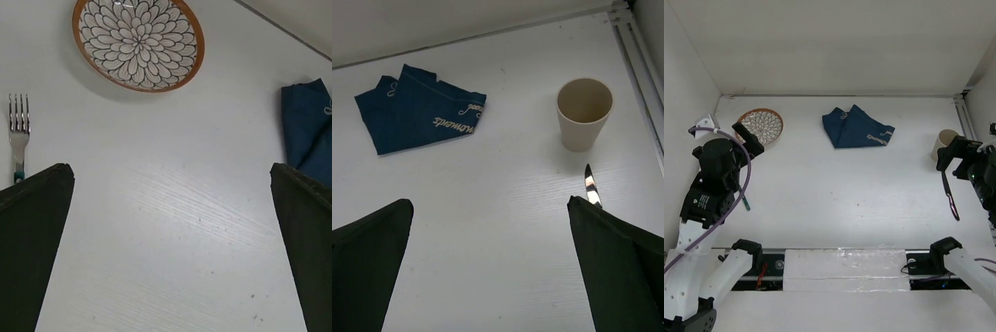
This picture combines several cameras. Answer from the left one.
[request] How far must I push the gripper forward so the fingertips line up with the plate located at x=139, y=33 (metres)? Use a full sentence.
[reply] Along the tool axis, the plate located at x=139, y=33 sits beyond the tool tip by 0.376 metres.
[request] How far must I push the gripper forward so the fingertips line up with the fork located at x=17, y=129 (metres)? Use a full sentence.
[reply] Along the tool axis, the fork located at x=17, y=129 sits beyond the tool tip by 0.188 metres.
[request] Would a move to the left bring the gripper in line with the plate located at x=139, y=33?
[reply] yes
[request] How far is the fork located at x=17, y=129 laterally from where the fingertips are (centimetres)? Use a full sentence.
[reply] The left/right gap between the gripper fingers and the fork located at x=17, y=129 measures 20.5 centimetres to the left.
